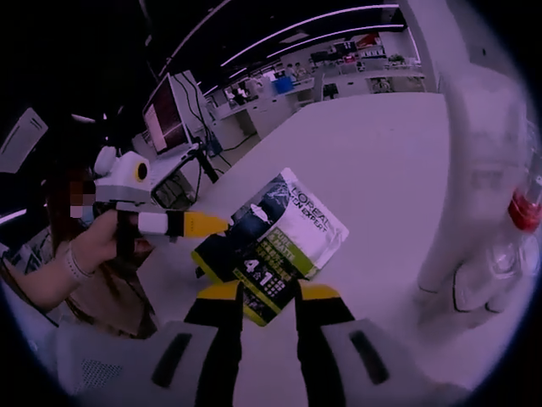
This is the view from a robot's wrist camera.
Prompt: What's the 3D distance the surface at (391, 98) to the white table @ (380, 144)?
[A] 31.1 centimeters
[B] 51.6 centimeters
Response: [B] 51.6 centimeters

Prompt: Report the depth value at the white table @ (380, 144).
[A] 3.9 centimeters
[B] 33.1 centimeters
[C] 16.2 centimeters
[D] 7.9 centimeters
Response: [B] 33.1 centimeters

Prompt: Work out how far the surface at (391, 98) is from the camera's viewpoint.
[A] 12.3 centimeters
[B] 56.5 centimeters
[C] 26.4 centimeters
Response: [B] 56.5 centimeters

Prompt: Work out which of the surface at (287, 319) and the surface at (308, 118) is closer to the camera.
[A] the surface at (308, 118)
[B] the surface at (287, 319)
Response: [B] the surface at (287, 319)

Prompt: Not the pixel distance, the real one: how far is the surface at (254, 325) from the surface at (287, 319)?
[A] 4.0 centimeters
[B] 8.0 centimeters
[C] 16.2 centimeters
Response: [A] 4.0 centimeters

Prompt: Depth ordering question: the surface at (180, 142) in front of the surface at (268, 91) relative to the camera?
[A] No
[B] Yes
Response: [B] Yes

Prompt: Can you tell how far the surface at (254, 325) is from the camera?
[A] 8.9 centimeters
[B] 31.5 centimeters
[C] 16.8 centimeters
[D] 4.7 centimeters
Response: [C] 16.8 centimeters

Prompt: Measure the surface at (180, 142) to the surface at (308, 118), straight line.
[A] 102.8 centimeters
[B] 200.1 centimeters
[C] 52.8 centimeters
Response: [C] 52.8 centimeters

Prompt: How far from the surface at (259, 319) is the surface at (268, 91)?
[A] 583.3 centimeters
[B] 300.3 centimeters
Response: [B] 300.3 centimeters

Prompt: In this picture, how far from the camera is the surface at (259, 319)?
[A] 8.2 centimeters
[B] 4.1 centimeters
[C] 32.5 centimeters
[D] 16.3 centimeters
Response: [D] 16.3 centimeters

